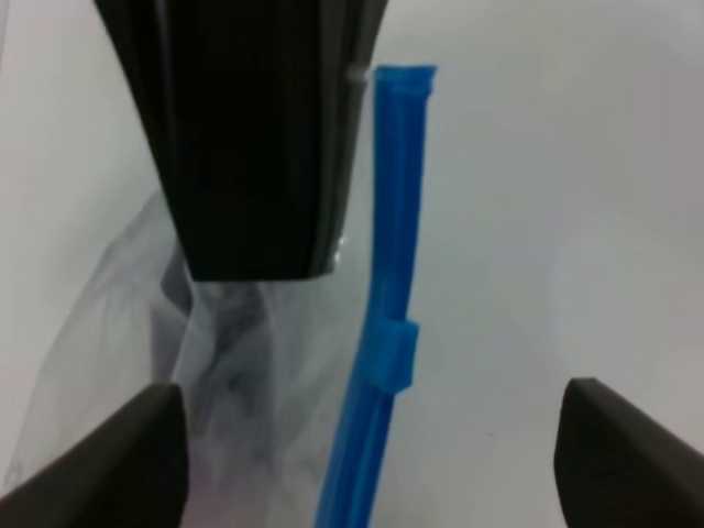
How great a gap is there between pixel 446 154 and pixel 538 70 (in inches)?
1.14

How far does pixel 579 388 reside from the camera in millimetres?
116

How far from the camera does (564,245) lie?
152 millimetres

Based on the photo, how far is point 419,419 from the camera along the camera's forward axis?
0.162 meters

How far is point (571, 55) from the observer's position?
158 millimetres

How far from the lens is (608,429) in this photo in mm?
102

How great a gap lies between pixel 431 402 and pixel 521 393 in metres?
0.022

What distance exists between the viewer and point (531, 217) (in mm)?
156

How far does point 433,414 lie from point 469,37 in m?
0.095

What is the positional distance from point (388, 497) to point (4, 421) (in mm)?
147

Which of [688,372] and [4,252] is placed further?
[4,252]

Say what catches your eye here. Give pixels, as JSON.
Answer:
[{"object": "strip", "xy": [395, 220]}]

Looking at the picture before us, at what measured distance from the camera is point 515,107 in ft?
0.532

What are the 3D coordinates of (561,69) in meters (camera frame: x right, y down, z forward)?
(0.048, -0.047, 0.158)

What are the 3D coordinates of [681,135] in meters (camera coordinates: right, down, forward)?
(0.069, -0.028, 0.143)

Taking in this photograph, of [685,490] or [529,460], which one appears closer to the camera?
[685,490]

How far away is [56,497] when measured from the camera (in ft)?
0.274

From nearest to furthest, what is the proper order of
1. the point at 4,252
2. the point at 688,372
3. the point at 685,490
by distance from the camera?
the point at 685,490
the point at 688,372
the point at 4,252
